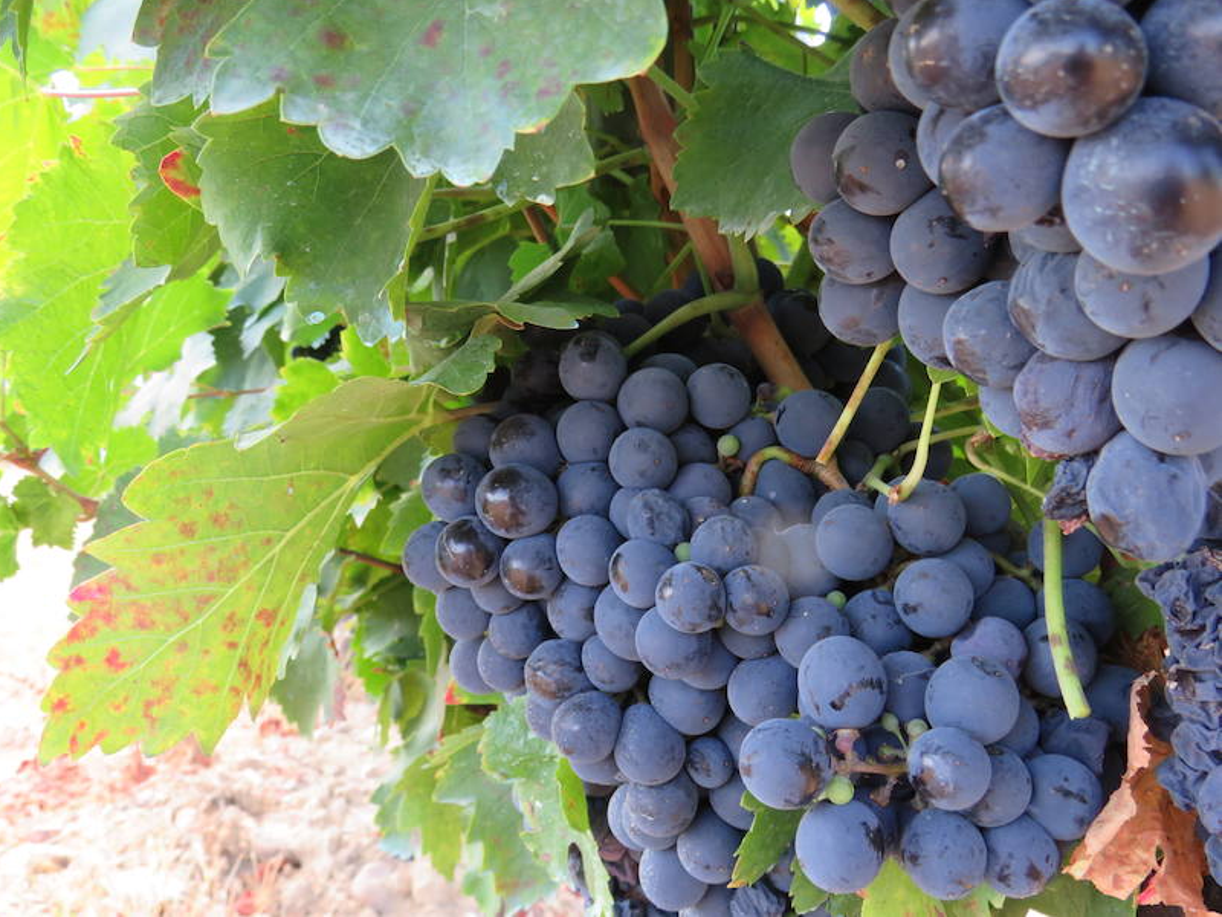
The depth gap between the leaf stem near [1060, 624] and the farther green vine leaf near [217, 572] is 6 centimetres.
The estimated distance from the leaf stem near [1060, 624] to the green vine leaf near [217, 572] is 15 centimetres.
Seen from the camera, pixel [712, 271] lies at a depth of 32 centimetres.
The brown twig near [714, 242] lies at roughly 32 centimetres from the camera.
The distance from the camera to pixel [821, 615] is 27 centimetres.
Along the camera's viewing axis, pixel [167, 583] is 31 centimetres out.
